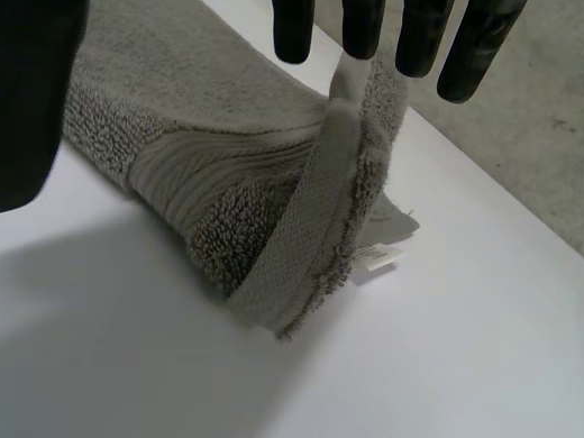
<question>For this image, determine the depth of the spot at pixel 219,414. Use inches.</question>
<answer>7.3</answer>
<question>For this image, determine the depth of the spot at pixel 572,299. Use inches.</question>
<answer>17.5</answer>
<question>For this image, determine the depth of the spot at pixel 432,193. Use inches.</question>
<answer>17.9</answer>
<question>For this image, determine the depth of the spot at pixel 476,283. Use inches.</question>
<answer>13.9</answer>
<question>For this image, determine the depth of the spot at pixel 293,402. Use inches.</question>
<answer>8.1</answer>
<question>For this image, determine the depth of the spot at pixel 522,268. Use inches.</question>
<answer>17.0</answer>
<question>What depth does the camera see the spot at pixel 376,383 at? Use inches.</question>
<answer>9.3</answer>
